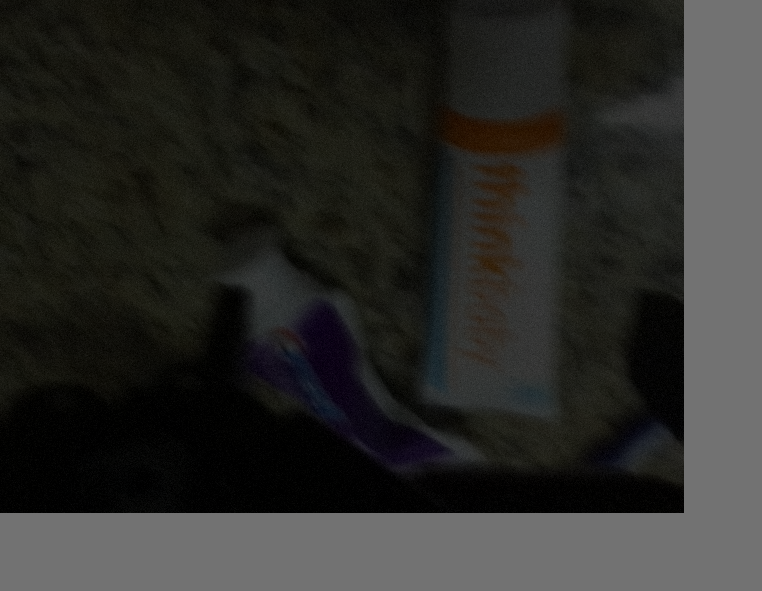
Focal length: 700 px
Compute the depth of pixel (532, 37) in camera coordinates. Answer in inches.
7.6 inches
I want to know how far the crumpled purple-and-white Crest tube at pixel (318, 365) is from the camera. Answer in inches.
10.4 inches
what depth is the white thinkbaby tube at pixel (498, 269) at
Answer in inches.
9.3 inches
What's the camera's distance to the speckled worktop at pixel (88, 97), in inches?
10.7 inches
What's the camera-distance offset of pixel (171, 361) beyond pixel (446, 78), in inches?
4.4 inches
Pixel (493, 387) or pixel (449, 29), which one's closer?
pixel (449, 29)
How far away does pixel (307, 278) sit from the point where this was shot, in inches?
10.5 inches
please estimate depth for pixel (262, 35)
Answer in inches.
9.6 inches
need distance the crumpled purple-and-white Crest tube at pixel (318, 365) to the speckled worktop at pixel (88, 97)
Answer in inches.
5.4 inches
